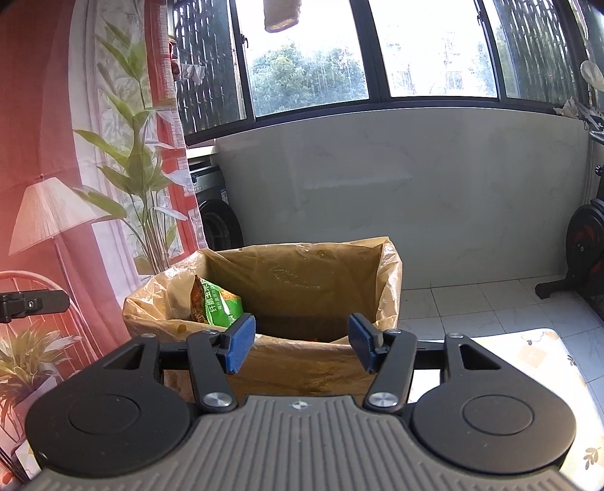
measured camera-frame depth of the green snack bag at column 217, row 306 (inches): 13.9
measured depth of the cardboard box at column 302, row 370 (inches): 8.0
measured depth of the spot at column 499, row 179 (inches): 45.6
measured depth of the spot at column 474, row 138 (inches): 44.2
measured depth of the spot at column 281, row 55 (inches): 51.8
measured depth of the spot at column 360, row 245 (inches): 14.4
